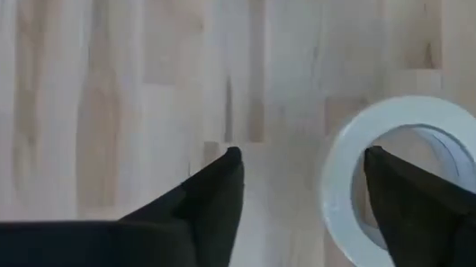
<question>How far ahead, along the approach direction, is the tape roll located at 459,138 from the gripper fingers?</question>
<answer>0.066 meters along the approach axis.</answer>
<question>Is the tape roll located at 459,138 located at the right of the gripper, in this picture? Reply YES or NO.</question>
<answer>YES</answer>
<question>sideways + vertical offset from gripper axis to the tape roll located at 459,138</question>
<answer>It's 0.102 meters to the right and 0.025 meters down.</answer>
